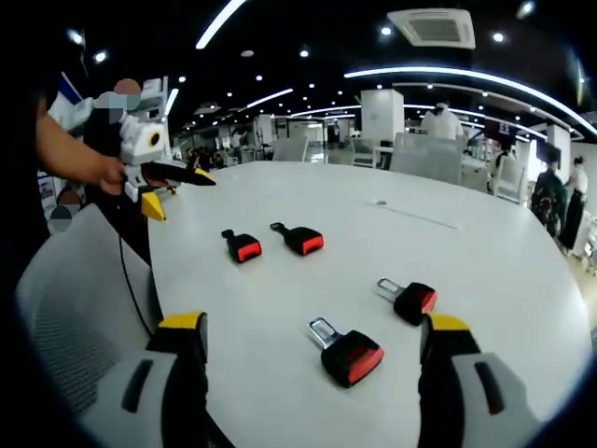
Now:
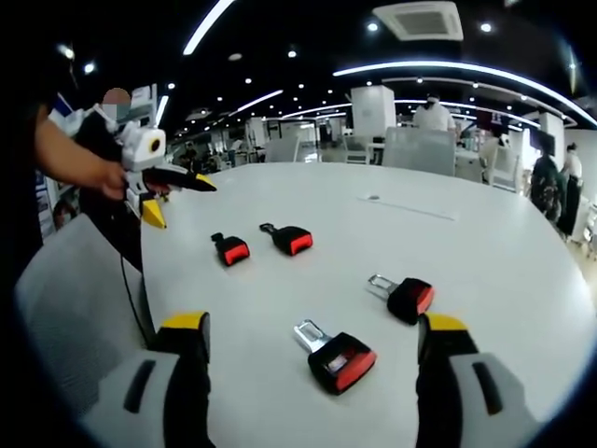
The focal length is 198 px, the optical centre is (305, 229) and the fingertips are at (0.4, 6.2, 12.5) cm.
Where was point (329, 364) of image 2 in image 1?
[340, 359]
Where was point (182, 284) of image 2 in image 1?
[192, 279]
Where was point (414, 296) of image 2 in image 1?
[419, 299]
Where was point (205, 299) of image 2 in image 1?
[216, 295]
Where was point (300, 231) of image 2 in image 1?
[312, 232]
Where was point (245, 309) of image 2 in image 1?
[258, 306]
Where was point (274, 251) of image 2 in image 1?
[286, 250]
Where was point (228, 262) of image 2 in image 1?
[240, 259]
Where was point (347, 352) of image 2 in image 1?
[358, 348]
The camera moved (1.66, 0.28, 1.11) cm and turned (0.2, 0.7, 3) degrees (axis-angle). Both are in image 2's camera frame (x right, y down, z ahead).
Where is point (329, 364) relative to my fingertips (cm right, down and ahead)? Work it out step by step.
Same point in image 1: (340, 359)
Lens distortion: too large to triangulate
Estimated depth ≈ 13.4 cm
Right of the camera ≈ 2.0 cm
Down from the camera ≈ 11.1 cm
Offset = (right, down, depth) - fingertips = (2.0, 11.1, 13.4) - (0.4, 6.2, 12.5) = (1.6, 4.9, 0.9) cm
Would closing now pinch that exact spot? no
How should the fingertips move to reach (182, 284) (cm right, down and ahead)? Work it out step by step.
Same point in image 1: (192, 279)
Lens distortion: too large to triangulate
Estimated depth ≈ 28.0 cm
Right of the camera ≈ -20.9 cm
Down from the camera ≈ 9.4 cm
Offset = (right, down, depth) - fingertips = (-20.9, 9.4, 28.0) - (0.4, 6.2, 12.5) = (-21.3, 3.2, 15.5) cm
Would closing now pinch that exact spot? no
